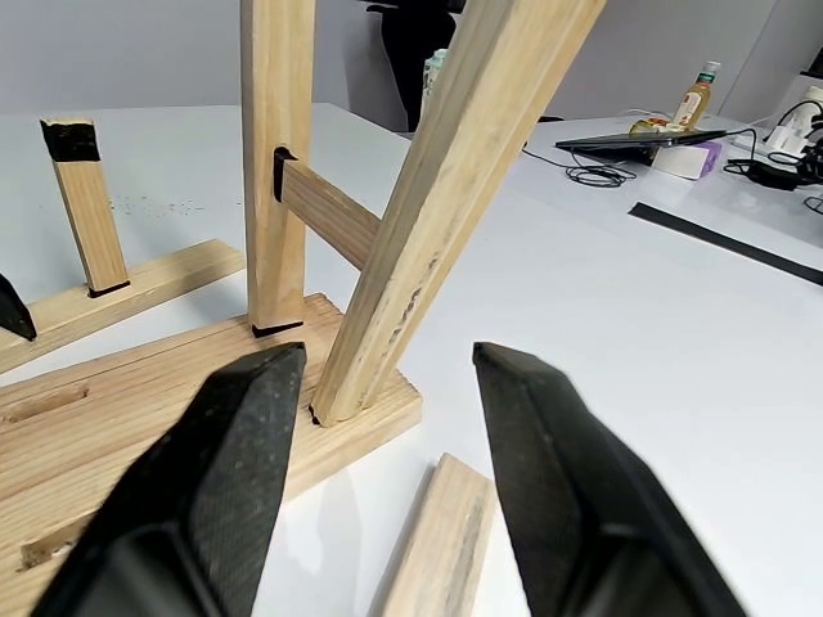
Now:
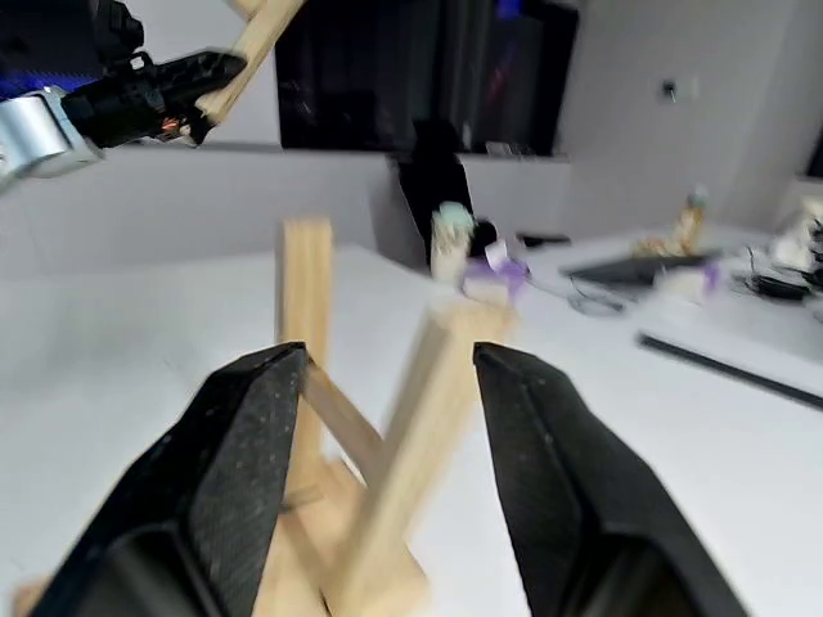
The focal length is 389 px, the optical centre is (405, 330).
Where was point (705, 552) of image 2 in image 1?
on the gripper
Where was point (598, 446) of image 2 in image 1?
on the gripper
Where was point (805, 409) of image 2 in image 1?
[792, 277]
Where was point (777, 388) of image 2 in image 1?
[766, 259]
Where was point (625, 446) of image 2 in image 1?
on the gripper
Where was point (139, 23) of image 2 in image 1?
out of view
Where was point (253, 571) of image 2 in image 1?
on the gripper
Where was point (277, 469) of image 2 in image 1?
on the gripper
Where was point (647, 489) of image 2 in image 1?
on the gripper
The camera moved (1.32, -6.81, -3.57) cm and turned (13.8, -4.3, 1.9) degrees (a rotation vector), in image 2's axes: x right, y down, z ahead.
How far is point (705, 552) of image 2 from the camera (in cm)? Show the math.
Same point in image 1: it moves with the camera, so can't triangulate
Depth ≈ 4.9 cm
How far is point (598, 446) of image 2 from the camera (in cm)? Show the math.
Same point in image 1: it moves with the camera, so can't triangulate
Depth ≈ 6.0 cm
